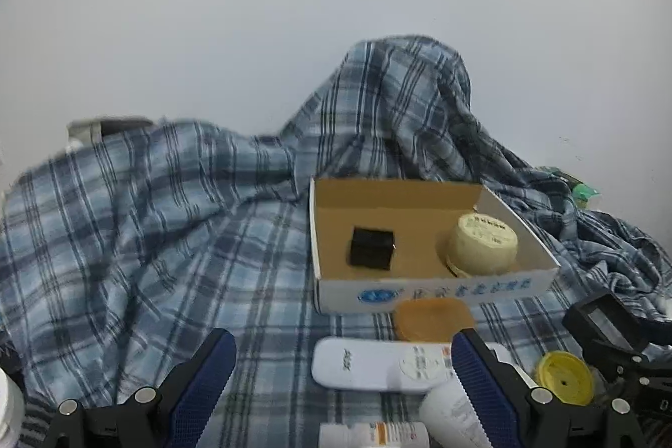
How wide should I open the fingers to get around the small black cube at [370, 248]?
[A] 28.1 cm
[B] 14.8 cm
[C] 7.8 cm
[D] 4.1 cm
D
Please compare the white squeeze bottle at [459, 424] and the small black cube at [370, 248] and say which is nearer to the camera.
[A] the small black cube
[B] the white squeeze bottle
B
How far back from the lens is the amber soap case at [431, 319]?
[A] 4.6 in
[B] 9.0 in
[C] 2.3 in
B
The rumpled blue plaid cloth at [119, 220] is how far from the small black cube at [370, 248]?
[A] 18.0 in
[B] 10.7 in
B
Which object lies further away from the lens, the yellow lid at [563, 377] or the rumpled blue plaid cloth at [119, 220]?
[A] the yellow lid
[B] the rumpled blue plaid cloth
B
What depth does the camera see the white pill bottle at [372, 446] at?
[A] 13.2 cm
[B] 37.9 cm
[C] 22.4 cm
A
